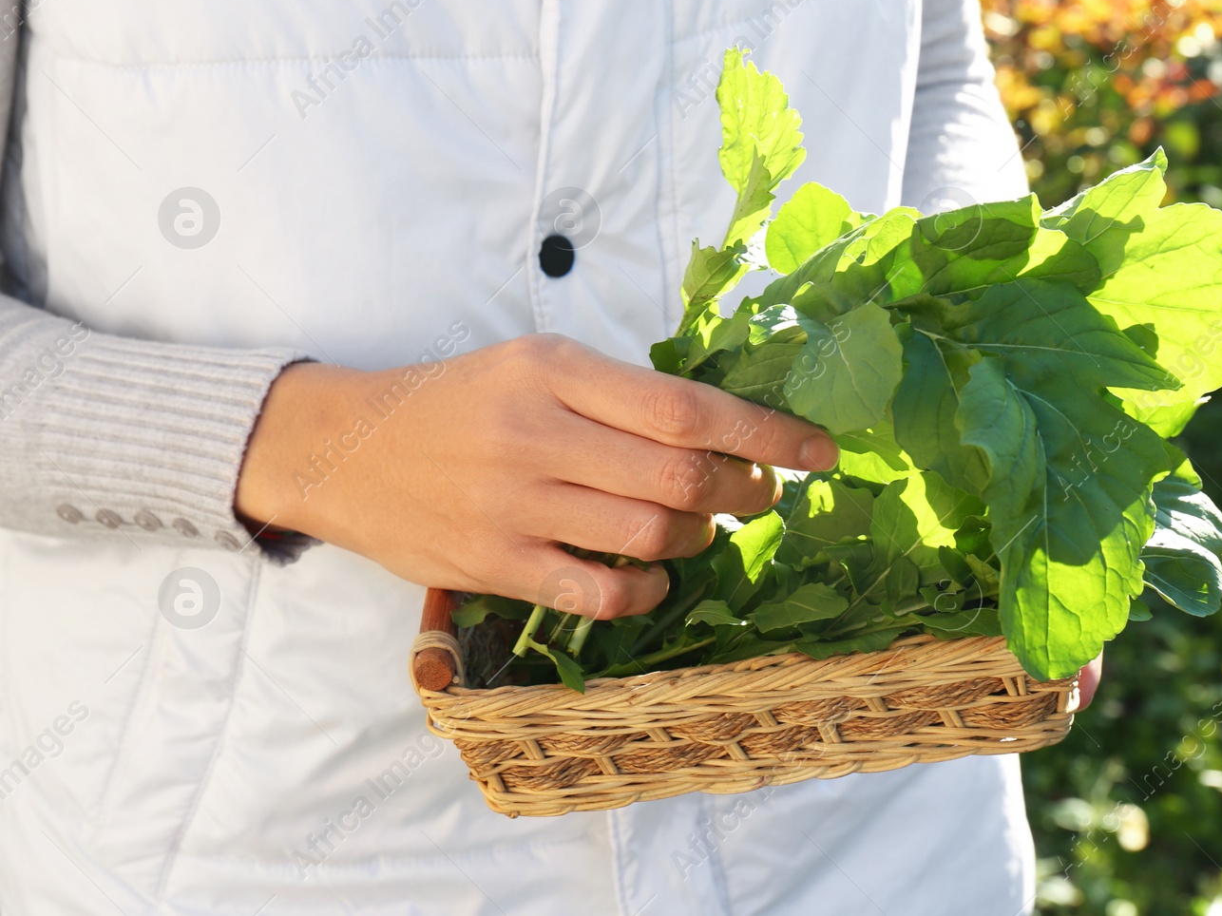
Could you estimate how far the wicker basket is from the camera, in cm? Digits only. 53.3
